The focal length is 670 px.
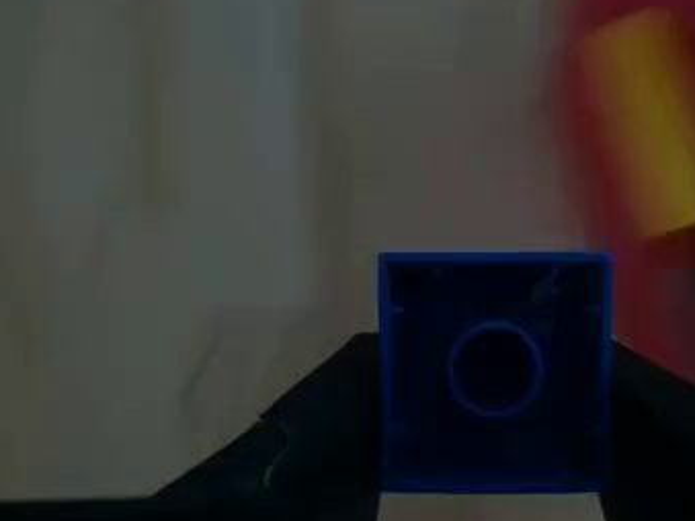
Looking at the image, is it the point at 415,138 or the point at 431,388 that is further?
the point at 415,138

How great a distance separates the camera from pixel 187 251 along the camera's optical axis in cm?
23.3

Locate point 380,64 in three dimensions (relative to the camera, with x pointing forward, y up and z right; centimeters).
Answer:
(23.9, 7.1, 1.2)

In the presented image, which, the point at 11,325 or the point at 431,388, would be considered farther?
the point at 11,325

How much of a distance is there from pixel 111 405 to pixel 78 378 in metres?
0.014

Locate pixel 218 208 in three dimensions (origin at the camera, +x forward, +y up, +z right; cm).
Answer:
(23.4, 1.8, -4.3)

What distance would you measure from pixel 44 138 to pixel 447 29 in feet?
0.485

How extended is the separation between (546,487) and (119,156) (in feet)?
0.651

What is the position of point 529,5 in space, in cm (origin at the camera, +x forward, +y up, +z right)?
(23.9, 9.5, 6.8)

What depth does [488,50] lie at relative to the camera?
0.777 ft

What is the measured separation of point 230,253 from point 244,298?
0.053 feet

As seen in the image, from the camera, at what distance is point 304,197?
23.3cm

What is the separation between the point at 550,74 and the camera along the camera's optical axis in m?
0.233

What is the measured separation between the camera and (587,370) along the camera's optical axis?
0.086 metres

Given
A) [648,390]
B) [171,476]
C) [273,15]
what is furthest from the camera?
[273,15]

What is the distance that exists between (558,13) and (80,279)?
19.3 cm

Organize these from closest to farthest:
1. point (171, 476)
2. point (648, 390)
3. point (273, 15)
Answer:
point (648, 390) < point (171, 476) < point (273, 15)

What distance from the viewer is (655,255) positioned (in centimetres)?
20.6

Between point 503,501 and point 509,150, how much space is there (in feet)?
0.386

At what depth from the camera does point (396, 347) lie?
90 mm

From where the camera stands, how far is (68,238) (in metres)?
0.237

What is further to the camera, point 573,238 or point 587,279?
point 573,238

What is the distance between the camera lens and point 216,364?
225mm
